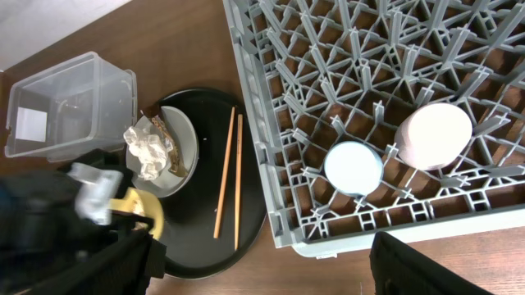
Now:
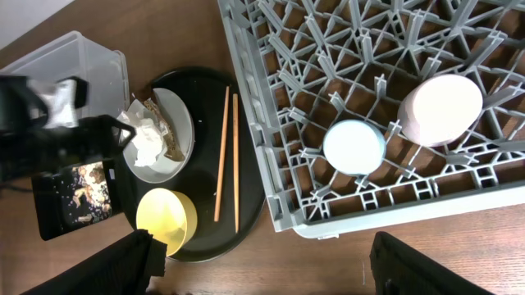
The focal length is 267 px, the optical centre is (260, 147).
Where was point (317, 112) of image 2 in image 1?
[318, 134]
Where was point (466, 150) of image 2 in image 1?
[459, 174]
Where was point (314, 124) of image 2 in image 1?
[315, 145]
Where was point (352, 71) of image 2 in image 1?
[352, 97]
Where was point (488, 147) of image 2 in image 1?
[480, 172]
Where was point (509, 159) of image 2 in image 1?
[500, 184]
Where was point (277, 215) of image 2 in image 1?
[278, 232]
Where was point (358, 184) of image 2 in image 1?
[356, 204]
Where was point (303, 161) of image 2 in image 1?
[304, 180]
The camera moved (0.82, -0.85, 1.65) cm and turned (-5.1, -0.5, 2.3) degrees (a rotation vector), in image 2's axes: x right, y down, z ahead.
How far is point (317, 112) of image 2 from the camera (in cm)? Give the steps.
Match in image 1: (318, 134)
Lens distortion: small
Corrected for the turn = (318, 134) rotated by (5.1, 0.5, -2.3) degrees = (320, 108)
Disparity in y = 108 - 112 = -4 px, too small to triangulate
Estimated depth ≈ 40.2 cm
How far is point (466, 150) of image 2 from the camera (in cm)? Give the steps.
Match in image 1: (459, 174)
Lens distortion: small
Corrected for the turn = (459, 174) rotated by (5.1, 0.5, -2.3) degrees = (462, 142)
Disparity in y = 142 - 150 = -8 px, too small to triangulate
Estimated depth ≈ 31.8 cm
